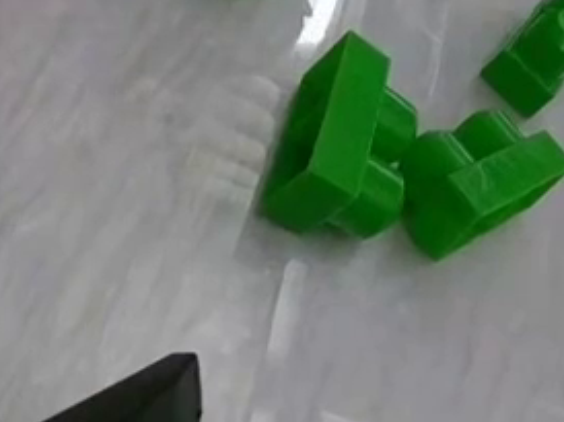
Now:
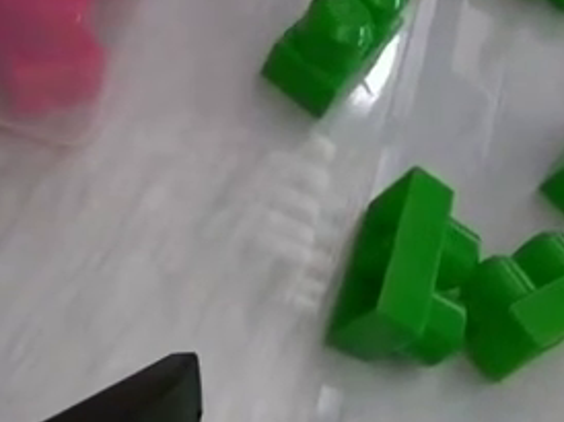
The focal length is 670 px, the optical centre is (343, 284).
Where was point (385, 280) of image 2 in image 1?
[318, 140]
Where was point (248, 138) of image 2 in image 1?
[170, 2]
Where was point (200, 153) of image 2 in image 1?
[117, 13]
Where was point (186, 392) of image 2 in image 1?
on the gripper
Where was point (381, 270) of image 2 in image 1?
[314, 132]
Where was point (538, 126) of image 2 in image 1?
[479, 14]
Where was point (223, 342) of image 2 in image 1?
[146, 208]
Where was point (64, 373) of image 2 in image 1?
out of view
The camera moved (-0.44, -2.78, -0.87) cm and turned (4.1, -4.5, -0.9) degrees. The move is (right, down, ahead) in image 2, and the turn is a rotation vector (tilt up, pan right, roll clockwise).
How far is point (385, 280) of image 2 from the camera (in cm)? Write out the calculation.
Match in image 1: (318, 140)
Lens distortion: small
With the camera's turn undone = (318, 140) rotated by (-4.1, 4.5, 0.9) degrees = (373, 190)
Disparity in y = 190 − 280 = -90 px
Pixels from centre = 190 − 284 = -94 px
Depth = (focal length × move down − pixels from centre × move ahead) ÷ disparity = (670 × (-2.78) − (-94) × (-0.87)) ÷ (-90) = (-1862.6 − 81.78) ÷ (-90) = -1944.38 ÷ (-90) = 21.6 cm
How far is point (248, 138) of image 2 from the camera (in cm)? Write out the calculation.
Match in image 1: (170, 2)
Lens distortion: small
With the camera's turn undone = (170, 2) rotated by (-4.1, 4.5, 0.9) degrees = (233, 59)
Disparity in y = 59 − 138 = -79 px
Pixels from centre = 59 − 284 = -225 px
Depth = (focal length × move down − pixels from centre × move ahead) ÷ disparity = (670 × (-2.78) − (-225) × (-0.87)) ÷ (-79) = (-1862.6 − 195.75) ÷ (-79) = -2058.35 ÷ (-79) = 26.1 cm
